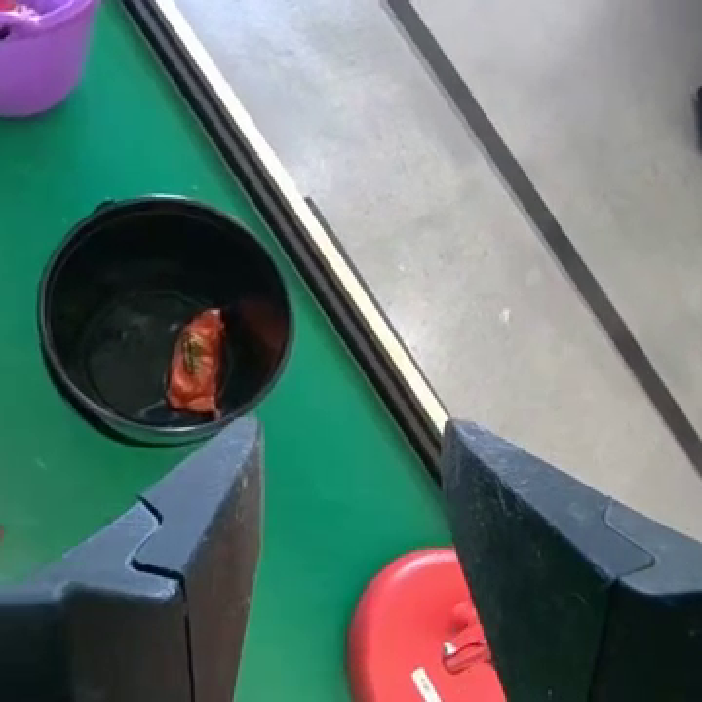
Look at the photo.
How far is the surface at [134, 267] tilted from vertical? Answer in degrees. 10 degrees.
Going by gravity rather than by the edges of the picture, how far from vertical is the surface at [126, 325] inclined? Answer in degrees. 83 degrees.
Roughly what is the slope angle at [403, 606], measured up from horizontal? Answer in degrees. 9 degrees.
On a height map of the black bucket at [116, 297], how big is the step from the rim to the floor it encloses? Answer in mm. 112 mm.
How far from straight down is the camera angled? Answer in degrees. 26 degrees.
